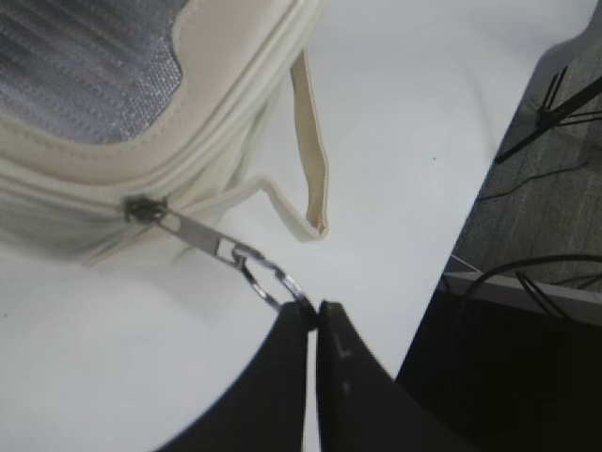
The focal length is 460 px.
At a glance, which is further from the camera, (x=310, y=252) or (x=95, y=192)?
(x=310, y=252)

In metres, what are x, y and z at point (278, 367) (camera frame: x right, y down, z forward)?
(-0.004, 0.029, 0.085)

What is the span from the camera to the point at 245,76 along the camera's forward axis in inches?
5.71

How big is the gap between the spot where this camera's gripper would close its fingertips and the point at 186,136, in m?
0.067

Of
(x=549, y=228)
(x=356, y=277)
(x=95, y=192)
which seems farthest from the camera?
(x=549, y=228)

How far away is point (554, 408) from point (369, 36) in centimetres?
40.5

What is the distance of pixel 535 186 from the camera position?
117.5 cm

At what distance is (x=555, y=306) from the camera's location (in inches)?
23.66

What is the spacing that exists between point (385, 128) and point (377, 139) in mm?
10

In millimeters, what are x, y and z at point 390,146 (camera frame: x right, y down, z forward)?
(59, -42, 305)

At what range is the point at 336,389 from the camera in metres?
0.080

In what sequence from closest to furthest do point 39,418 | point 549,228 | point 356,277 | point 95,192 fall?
1. point 95,192
2. point 39,418
3. point 356,277
4. point 549,228

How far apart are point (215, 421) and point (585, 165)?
4.560 ft

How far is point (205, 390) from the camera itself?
0.242 meters

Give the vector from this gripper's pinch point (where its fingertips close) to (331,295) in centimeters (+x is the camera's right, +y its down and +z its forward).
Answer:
(1.5, 1.7, 14.8)

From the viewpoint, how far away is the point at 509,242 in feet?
3.675

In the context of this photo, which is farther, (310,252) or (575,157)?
(575,157)

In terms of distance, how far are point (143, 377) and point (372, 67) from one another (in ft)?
0.784

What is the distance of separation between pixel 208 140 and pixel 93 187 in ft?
0.115

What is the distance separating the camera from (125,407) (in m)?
0.233

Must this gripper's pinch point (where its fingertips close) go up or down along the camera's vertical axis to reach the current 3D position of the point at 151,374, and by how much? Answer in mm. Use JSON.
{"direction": "down", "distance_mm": 52}

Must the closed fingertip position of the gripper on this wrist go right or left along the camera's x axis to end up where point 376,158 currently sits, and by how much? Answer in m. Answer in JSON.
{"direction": "right", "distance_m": 0.047}

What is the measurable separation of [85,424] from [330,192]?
18.0 centimetres

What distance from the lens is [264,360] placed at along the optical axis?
0.088 m

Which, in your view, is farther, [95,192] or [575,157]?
[575,157]

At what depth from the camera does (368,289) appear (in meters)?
0.275

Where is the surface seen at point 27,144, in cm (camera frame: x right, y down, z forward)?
(-7.2, -1.7, 12.2)
